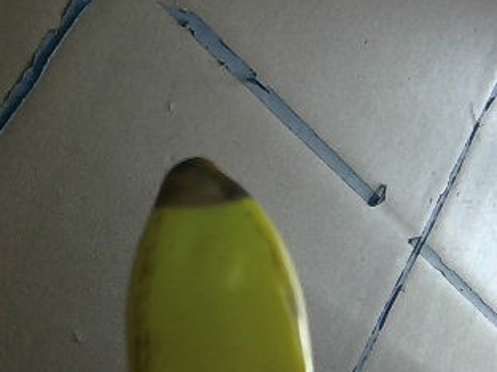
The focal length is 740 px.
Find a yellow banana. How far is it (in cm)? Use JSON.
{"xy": [217, 325], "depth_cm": 13.7}
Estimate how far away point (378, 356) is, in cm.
59.1
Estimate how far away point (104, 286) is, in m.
0.379
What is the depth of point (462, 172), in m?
0.622
